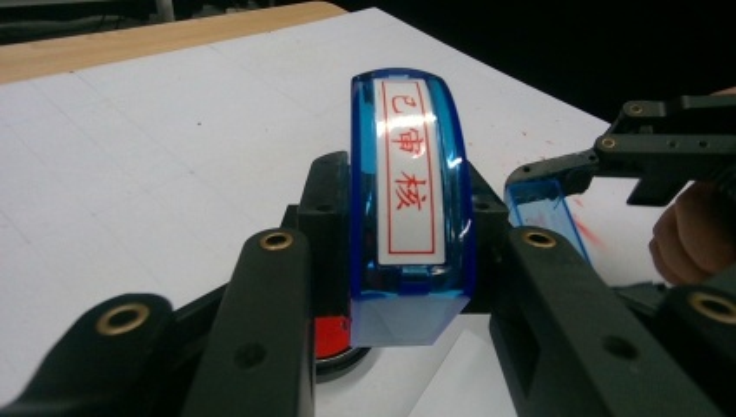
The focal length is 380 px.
the surface at (709, 252) vs the blue stamp seen at (410, 197) nearer:
The blue stamp seen at (410, 197).
camera depth of the surface at (105, 230):
203 mm.
the surface at (707, 225) camera depth:
171 mm.
the surface at (299, 108) depth (from camera):
327 mm.
the surface at (677, 186) z-depth:
174 mm.
depth to the surface at (337, 122):
324 mm.
